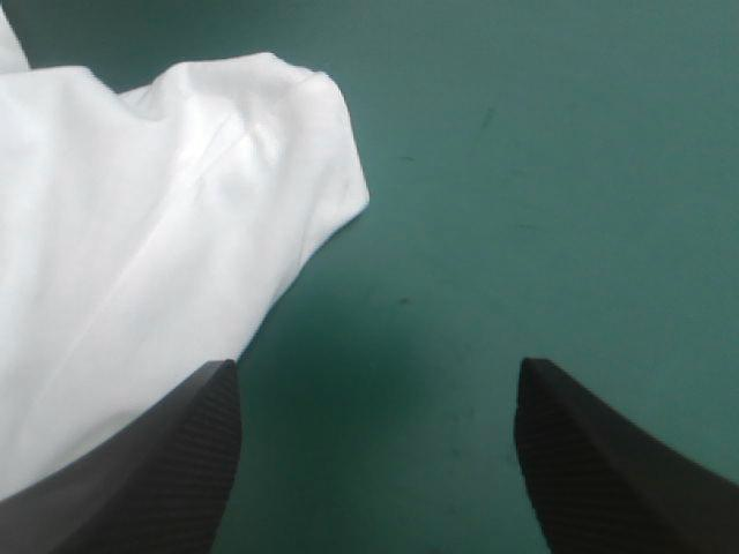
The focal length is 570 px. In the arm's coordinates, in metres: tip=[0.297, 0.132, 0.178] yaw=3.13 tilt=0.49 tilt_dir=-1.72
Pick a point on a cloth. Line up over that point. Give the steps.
Cloth: at (168, 204)
Going straight down, the gripper lands at: (351, 366)
Error right in the picture ≈ -0.071 m
Error up in the picture ≈ 0.058 m
Picture right, in the arm's axes = (cos(yaw), sin(yaw)) = (cos(3.13), sin(3.13)) = (-1.000, 0.012)
Picture up, in the arm's axes = (-sin(yaw), cos(yaw)) = (-0.012, -1.000)
Move = error right × picture right + error up × picture up = -0.071 × (-1.000, 0.012) + 0.058 × (-0.012, -1.000) = (0.070, -0.059) m
Target = tip + move = (0.297, 0.132) + (0.070, -0.059) = (0.367, 0.073) m
Distance to move = √(0.070² + (-0.059)²) = 0.092 m
Already lined up (within 0.02 m)? 0.092 ≥ 0.02, so no
